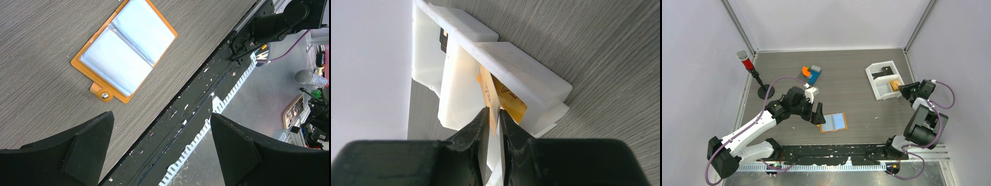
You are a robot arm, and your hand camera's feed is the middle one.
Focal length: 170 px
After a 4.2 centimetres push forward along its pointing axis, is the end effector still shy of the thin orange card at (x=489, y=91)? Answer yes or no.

No.

